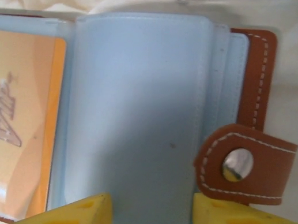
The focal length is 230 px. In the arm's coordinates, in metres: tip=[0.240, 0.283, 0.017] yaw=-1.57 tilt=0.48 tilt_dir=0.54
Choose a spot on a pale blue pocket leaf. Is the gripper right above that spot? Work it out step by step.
Pale blue pocket leaf: at (140, 109)
Going straight down, the gripper lands at: (153, 204)
Gap right in the picture: about -0.002 m
Gap up in the picture: about 0.038 m
Picture right, in the arm's axes = (cos(yaw), sin(yaw)) = (cos(-1.57), sin(-1.57)) = (0.001, -1.000)
Picture up, in the arm's axes = (-sin(yaw), cos(yaw)) = (1.000, 0.001)
Move = gap right * picture right + gap up * picture up = -0.002 * (0.001, -1.000) + 0.038 * (1.000, 0.001) = (0.038, 0.002) m
New position = tip + move = (0.240, 0.283) + (0.038, 0.002) = (0.278, 0.285) m
Distance to move = sqrt(0.038^2 + 0.002^2) = 0.038 m
Lined up (within 0.02 m)? 0.038 >= 0.02, so no
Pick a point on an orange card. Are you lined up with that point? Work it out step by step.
Orange card: at (7, 127)
Going straight down, the gripper lands at: (153, 204)
Gap right in the picture: about -0.070 m
Gap up in the picture: about 0.030 m
Picture right, in the arm's axes = (cos(yaw), sin(yaw)) = (cos(-1.57), sin(-1.57)) = (0.001, -1.000)
Picture up, in the arm's axes = (-sin(yaw), cos(yaw)) = (1.000, 0.001)
Move = gap right * picture right + gap up * picture up = -0.070 * (0.001, -1.000) + 0.030 * (1.000, 0.001) = (0.030, 0.070) m
New position = tip + move = (0.240, 0.283) + (0.030, 0.070) = (0.270, 0.353) m
Distance to move = sqrt(0.030^2 + 0.070^2) = 0.076 m
Lined up (within 0.02 m)? 0.076 >= 0.02, so no
